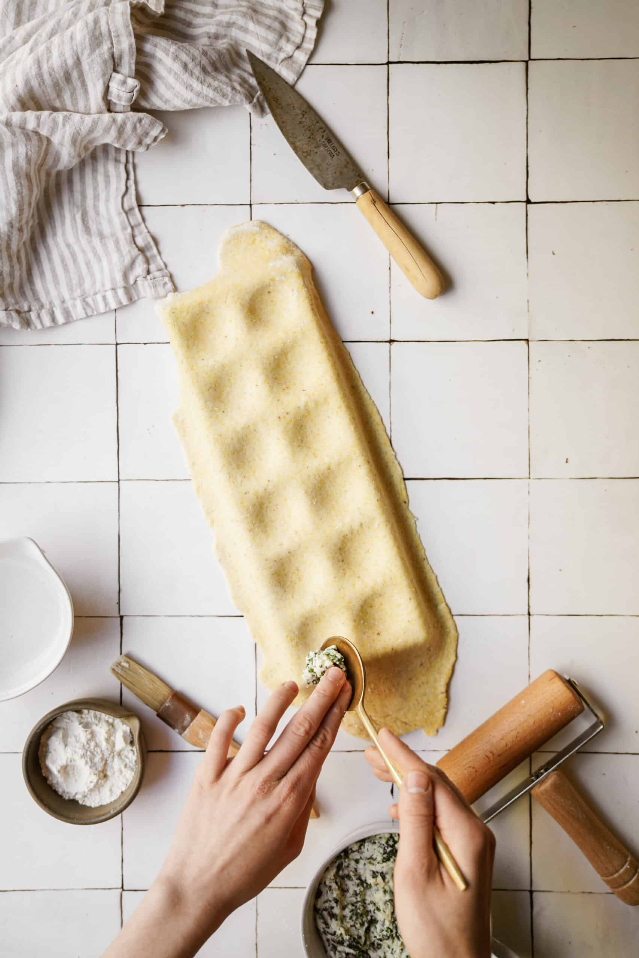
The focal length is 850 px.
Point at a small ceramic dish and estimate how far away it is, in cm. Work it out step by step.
Location: (71, 805)
Edge pixels: (48, 812), (124, 707)
Span in pixels = sqrt((124 - 48)^2 + (812 - 707)^2) = 130 px
True span ≈ 9.3 cm
Distance = focal length * true span / span in pixels = 850 * 9.3 / 130 = 60.8 cm
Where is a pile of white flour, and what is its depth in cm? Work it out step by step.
Location: (88, 757)
Edge pixels: (47, 728), (128, 784)
Span in pixels = sqrt((128 - 47)^2 + (784 - 728)^2) = 98 px
True span ≈ 7.1 cm
Distance = focal length * true span / span in pixels = 850 * 7.1 / 98 = 61.6 cm
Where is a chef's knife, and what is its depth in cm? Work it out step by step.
Location: (342, 174)
Edge pixels: (246, 52), (438, 295)
Span in pixels = sqrt((438 - 246)^2 + (295 - 52)^2) = 310 px
True span ≈ 22.2 cm
Distance = focal length * true span / span in pixels = 850 * 22.2 / 310 = 60.9 cm
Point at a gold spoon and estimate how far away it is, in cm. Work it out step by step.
Location: (372, 731)
Edge pixels: (333, 635), (460, 890)
Span in pixels = sqrt((460 - 333)^2 + (890 - 635)^2) = 285 px
True span ≈ 18.5 cm
Distance = focal length * true span / span in pixels = 850 * 18.5 / 285 = 55.2 cm
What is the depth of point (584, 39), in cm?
61.0
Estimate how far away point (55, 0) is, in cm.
60.6
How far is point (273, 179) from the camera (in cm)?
62.1
